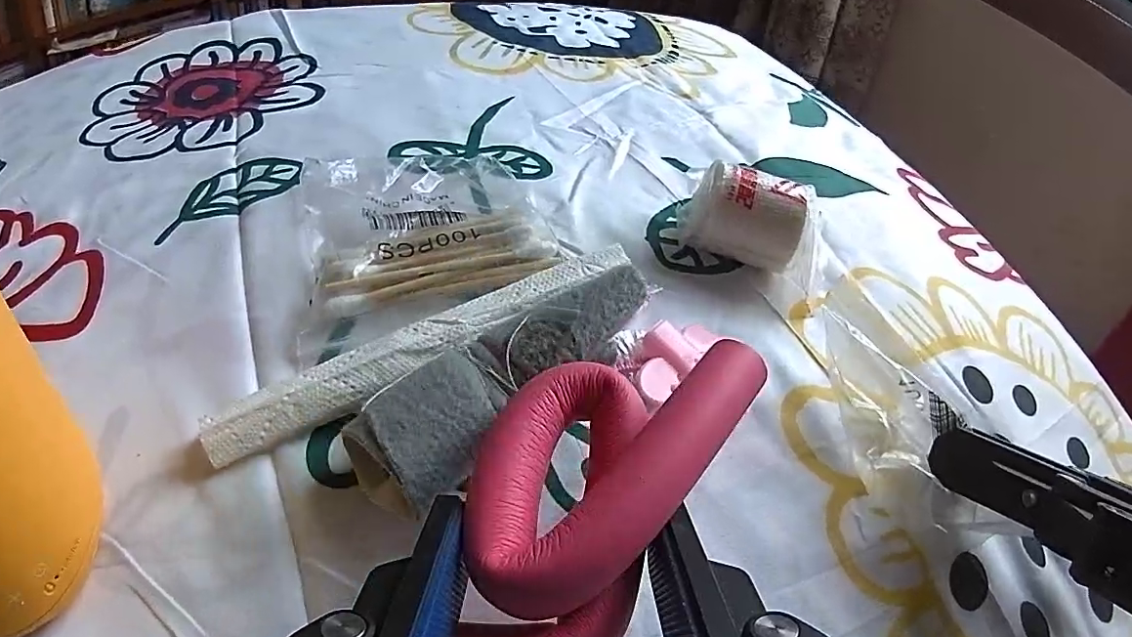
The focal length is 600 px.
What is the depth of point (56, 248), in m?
0.181
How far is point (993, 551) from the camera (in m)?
0.156
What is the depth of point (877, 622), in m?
0.139
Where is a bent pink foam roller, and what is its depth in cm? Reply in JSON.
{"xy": [578, 578], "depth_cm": 9.7}
